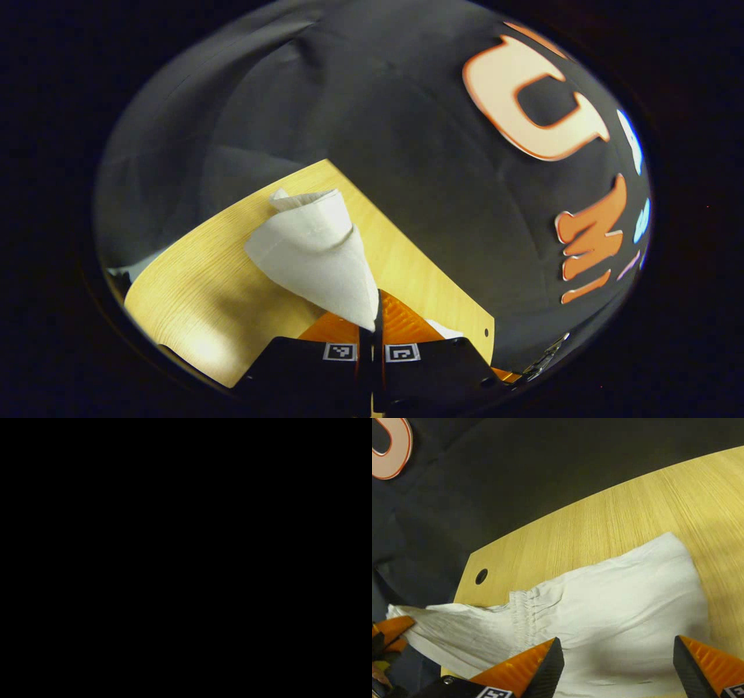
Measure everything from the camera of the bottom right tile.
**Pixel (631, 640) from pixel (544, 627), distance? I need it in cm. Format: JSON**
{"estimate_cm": 14.2}

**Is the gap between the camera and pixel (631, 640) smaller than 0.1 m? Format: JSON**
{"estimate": false}

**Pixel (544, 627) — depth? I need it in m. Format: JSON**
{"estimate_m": 0.320}

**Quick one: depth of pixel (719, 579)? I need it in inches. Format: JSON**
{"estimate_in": 8.5}

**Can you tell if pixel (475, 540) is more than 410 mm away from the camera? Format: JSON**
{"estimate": true}

